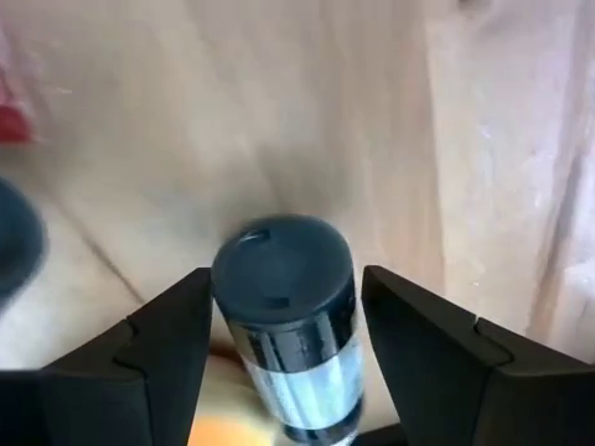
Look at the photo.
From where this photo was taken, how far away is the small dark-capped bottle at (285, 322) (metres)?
0.088 meters

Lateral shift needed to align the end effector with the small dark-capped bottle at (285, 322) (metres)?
0.004 meters left

